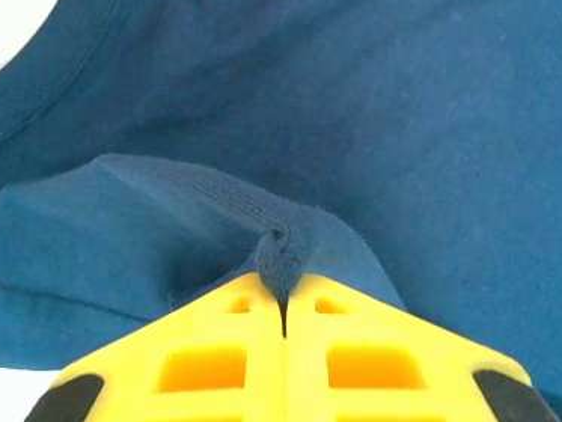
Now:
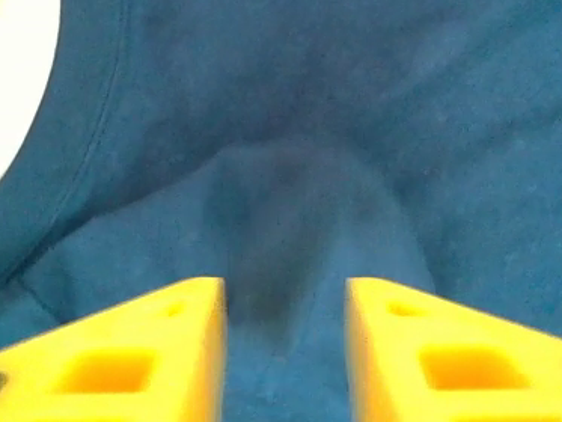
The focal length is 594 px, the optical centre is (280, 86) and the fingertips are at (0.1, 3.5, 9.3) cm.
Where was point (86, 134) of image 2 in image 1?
out of view
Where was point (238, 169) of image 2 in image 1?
[230, 35]
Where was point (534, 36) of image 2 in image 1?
out of view
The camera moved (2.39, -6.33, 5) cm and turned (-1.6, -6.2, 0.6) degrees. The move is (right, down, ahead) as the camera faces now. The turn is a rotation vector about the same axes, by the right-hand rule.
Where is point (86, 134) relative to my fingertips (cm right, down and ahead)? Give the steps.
Match in image 1: out of view, so can't triangulate
Estimated depth ≈ 21.4 cm
Right of the camera = (x - centre x) * depth / focal length = (86 - 280) * 21.4 / 594 = -7.0 cm
Down from the camera = (y - centre y) * depth / focal length = (134 - 86) * 21.4 / 594 = 1.7 cm
From the fingertips = (right, down, depth) - fingertips = (-7.0, 1.7, 21.4) - (0.1, 3.5, 9.3) = (-7.1, -1.8, 12.1) cm
Between the fingers? no
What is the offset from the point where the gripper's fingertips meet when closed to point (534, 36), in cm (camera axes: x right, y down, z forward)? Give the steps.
Match in image 1: out of view, so can't triangulate
Estimated depth ≈ 22.2 cm
Right of the camera = (x - centre x) * depth / focal length = (534 - 280) * 22.2 / 594 = 9.5 cm
Down from the camera = (y - centre y) * depth / focal length = (36 - 86) * 22.2 / 594 = -1.9 cm
From the fingertips = (right, down, depth) - fingertips = (9.5, -1.9, 22.2) - (0.1, 3.5, 9.3) = (9.4, -5.4, 12.9) cm
Between the fingers? no
